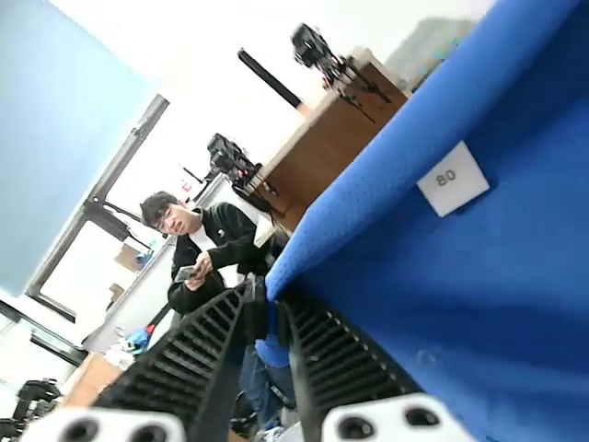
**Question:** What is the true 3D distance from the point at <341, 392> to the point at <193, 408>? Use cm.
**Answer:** They're about 2.9 cm apart.

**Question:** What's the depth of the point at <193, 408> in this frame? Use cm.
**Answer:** The camera is 8.0 cm from the point at <193, 408>.

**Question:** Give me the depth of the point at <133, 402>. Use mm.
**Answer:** Roughly 80 mm.

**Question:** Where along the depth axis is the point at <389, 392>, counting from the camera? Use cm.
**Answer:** Roughly 8.2 cm from the viewpoint.

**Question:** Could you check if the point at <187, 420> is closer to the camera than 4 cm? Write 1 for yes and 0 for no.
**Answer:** 0

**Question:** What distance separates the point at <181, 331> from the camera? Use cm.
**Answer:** It's 10.1 cm away.

